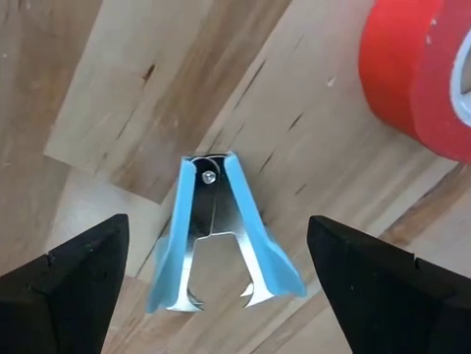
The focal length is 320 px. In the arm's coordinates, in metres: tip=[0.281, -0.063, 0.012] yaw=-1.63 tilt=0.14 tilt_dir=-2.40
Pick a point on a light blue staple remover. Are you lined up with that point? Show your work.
Light blue staple remover: pixel (215, 208)
Where the gripper would land: (217, 228)
Offset right in the picture ~ -0.001 m
Offset up in the picture ~ 0.008 m
Picture right, in the arm's axes = (cos(yaw), sin(yaw)) = (cos(-1.63), sin(-1.63)) = (-0.059, -0.998)
Picture up, in the arm's axes = (-sin(yaw), cos(yaw)) = (0.998, -0.059)
Move = offset right * picture right + offset up * picture up = -0.001 * (-0.059, -0.998) + 0.008 * (0.998, -0.059) = (0.008, 0.001) m
New position = tip + move = (0.281, -0.063) + (0.008, 0.001) = (0.289, -0.062) m
Distance to move = sqrt(0.008**2 + 0.001**2) = 0.008 m
Lined up (within 0.02 m)? 0.008 < 0.02, so yes
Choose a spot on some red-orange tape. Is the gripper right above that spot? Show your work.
Red-orange tape: pixel (434, 75)
Where the gripper would land: (217, 228)
Offset right in the picture ~ 0.046 m
Offset up in the picture ~ 0.055 m
Picture right, in the arm's axes = (cos(yaw), sin(yaw)) = (cos(-1.63), sin(-1.63)) = (-0.059, -0.998)
Picture up, in the arm's axes = (-sin(yaw), cos(yaw)) = (0.998, -0.059)
Move = offset right * picture right + offset up * picture up = 0.046 * (-0.059, -0.998) + 0.055 * (0.998, -0.059) = (0.052, -0.049) m
New position = tip + move = (0.281, -0.063) + (0.052, -0.049) = (0.333, -0.112) m
Distance to move = sqrt(0.052**2 + (-0.049)**2) = 0.071 m
Lined up (within 0.02 m)? 0.071 >= 0.02, so no
